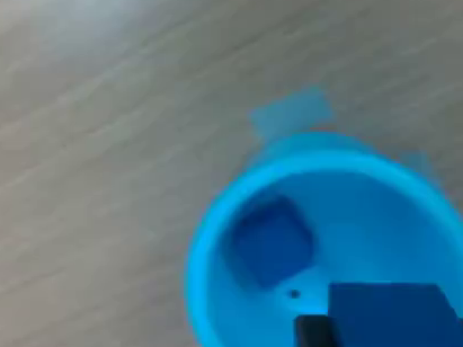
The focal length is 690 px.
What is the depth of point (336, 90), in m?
0.30
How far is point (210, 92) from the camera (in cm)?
29.9
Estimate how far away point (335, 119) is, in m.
0.30
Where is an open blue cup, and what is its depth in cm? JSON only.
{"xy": [382, 210], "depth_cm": 29.6}
